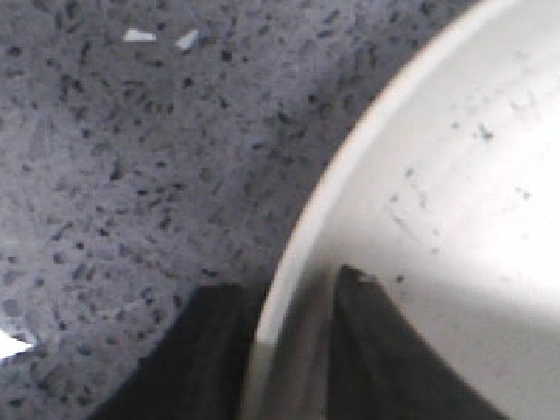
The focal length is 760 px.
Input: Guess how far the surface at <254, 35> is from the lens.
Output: 13.1 centimeters
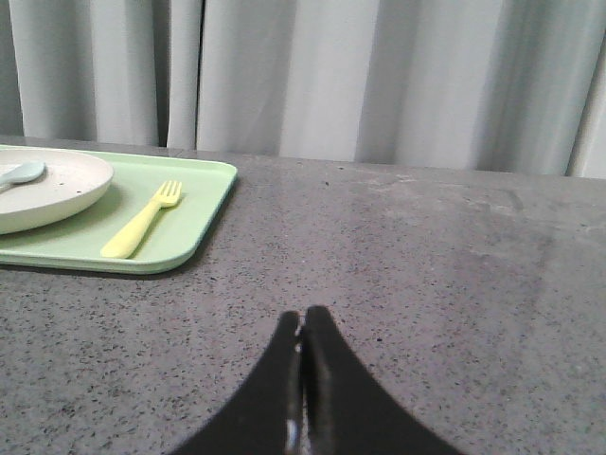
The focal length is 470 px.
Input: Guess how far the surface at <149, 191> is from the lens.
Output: 48.2 centimeters
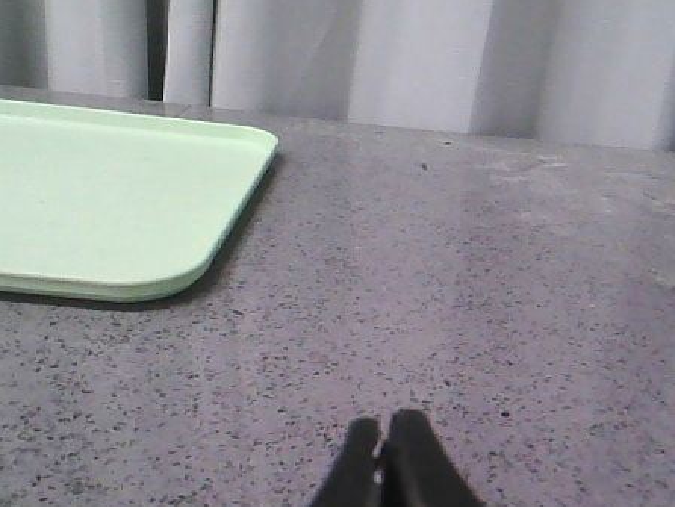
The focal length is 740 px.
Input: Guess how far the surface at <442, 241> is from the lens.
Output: 41.2 centimeters
